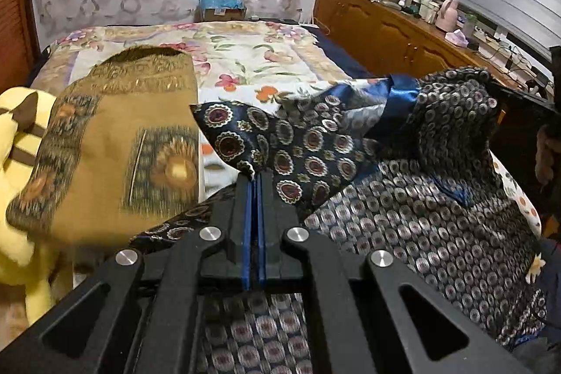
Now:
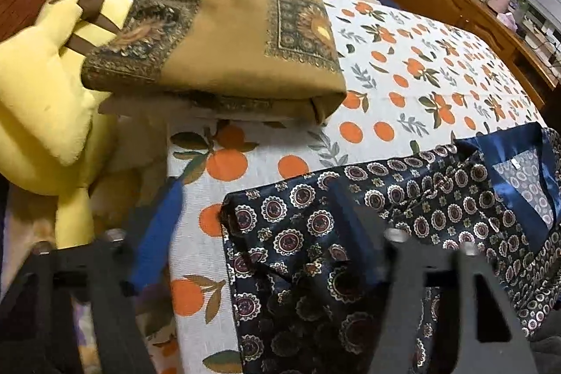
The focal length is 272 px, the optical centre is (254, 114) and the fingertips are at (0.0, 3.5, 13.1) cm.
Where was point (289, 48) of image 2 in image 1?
[138, 202]
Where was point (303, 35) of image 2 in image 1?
[154, 183]
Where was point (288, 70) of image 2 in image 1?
[136, 226]
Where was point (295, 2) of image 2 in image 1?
[158, 139]
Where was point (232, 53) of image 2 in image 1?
[97, 210]
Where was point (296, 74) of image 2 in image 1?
[142, 229]
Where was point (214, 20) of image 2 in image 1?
[88, 173]
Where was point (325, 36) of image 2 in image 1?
[180, 176]
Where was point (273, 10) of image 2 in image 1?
[133, 157]
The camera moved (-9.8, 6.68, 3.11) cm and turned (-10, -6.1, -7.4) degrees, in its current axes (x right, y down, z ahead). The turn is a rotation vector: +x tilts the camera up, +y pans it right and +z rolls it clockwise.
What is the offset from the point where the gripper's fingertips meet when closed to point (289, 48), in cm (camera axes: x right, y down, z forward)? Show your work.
In image 1: (138, 202)
Lens distortion: too large to triangulate
Estimated depth ≈ 17.6 cm
Right of the camera = (x - centre x) * depth / focal length = (289 - 254) * 17.6 / 272 = 2.3 cm
Down from the camera = (y - centre y) * depth / focal length = (48 - 114) * 17.6 / 272 = -4.3 cm
Offset = (right, down, depth) - fingertips = (2.3, -4.3, 17.6) - (0.0, 3.5, 13.1) = (2.3, -7.8, 4.5) cm
Between the fingers? no
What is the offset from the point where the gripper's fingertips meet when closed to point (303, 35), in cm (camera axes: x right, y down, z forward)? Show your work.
In image 1: (154, 183)
Lens distortion: too large to triangulate
Estimated depth ≈ 18.9 cm
Right of the camera ≈ 3.6 cm
Down from the camera ≈ -5.8 cm
Offset = (right, down, depth) - fingertips = (3.6, -5.8, 18.9) - (0.0, 3.5, 13.1) = (3.6, -9.3, 5.8) cm
Between the fingers? no
